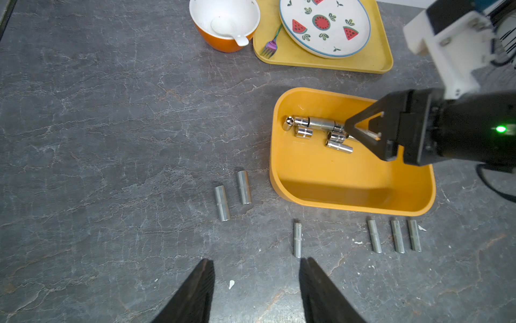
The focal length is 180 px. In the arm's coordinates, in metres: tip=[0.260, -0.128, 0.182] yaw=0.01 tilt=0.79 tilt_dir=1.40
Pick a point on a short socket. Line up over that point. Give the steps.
Short socket: pixel (303, 132)
Going straight down, the gripper lands at: (235, 239)
Error right in the image: about 0.110 m
Error up in the image: about 0.157 m
Image right, in the arm's axes = (cos(yaw), sin(yaw)) = (cos(0.01), sin(0.01)) = (1.000, 0.010)
Image up, in the arm's axes = (-sin(yaw), cos(yaw)) = (-0.010, 1.000)
Move = error right * image right + error up * image up = 0.110 * (1.000, 0.010) + 0.157 * (-0.010, 1.000) = (0.108, 0.158) m
Goal = tip + move = (0.260, -0.128) + (0.108, 0.158) = (0.368, 0.030) m
Length of the move = sqrt(0.108^2 + 0.158^2) = 0.191 m
Lined up before the move (within 0.02 m)? 0.191 >= 0.02, so no
